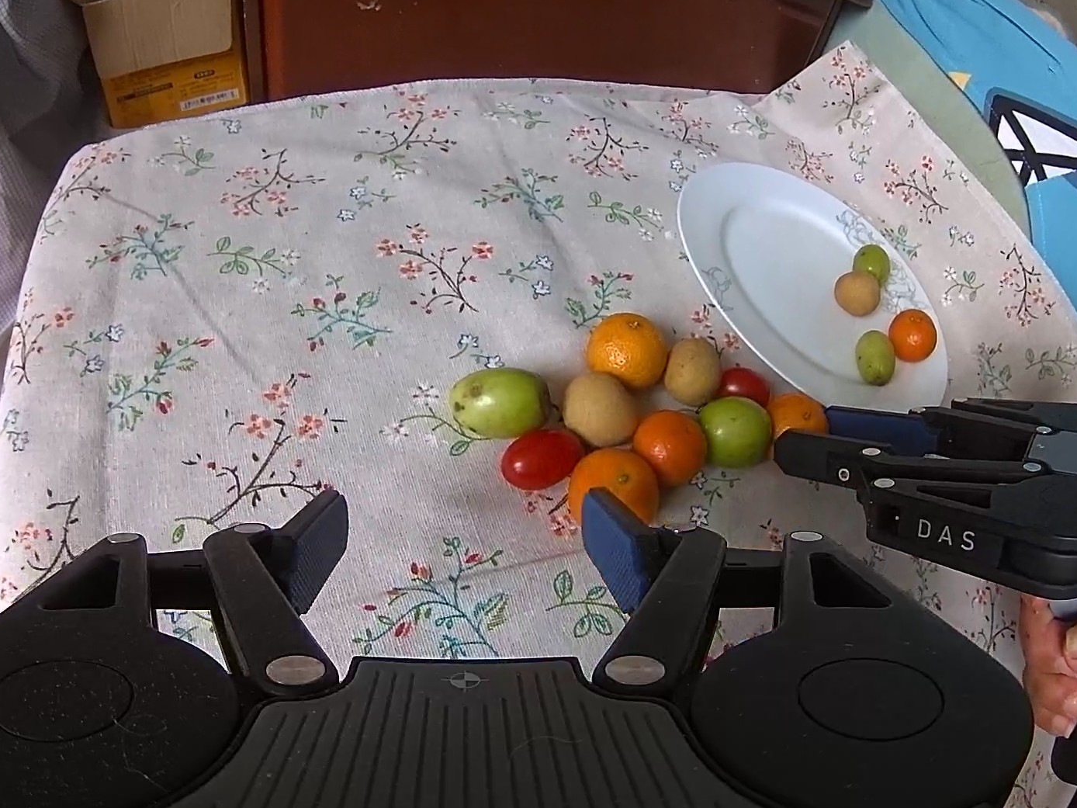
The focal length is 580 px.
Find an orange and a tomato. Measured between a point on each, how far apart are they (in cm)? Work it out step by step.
Orange: pixel (670, 440), depth ≈ 20.6 cm
Tomato: pixel (541, 457), depth ≈ 20.3 cm
Gap in the image plane ≈ 5.0 cm
Depth gap = 20.6 − 20.3 = 0.3 cm
Straight-line distance = √(gap in the image plane² + depth gap²) = √(5.0² + 0.3²) = 5.0 cm
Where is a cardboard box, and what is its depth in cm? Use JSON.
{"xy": [170, 47], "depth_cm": 37.3}
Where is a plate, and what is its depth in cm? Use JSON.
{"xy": [769, 244], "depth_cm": 31.7}
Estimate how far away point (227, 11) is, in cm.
36.8
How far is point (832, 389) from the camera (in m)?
0.249
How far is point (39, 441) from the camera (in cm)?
18.6
